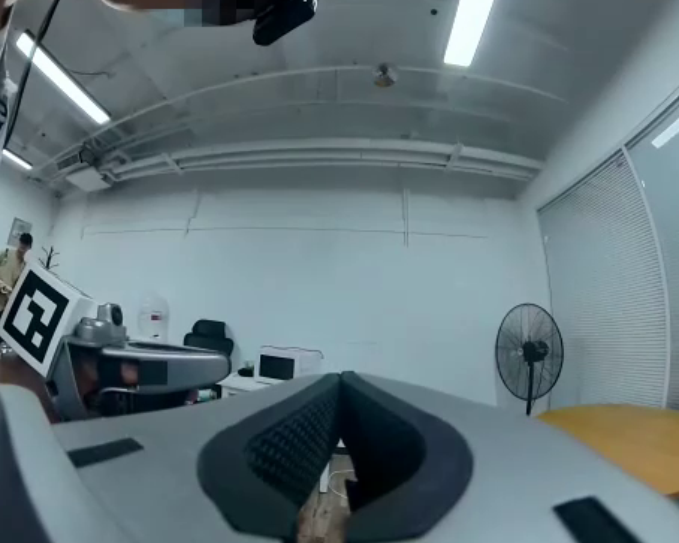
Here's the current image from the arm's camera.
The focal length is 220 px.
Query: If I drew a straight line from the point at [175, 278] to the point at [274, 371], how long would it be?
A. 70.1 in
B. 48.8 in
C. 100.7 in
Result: A
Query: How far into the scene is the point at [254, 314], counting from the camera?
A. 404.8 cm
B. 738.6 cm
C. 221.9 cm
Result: C
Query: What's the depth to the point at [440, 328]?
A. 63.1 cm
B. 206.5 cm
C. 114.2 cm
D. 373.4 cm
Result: B
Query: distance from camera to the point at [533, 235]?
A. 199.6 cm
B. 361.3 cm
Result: A
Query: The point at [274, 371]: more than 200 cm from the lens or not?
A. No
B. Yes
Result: A
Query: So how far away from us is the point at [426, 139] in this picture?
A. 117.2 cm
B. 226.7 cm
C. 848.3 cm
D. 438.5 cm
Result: B
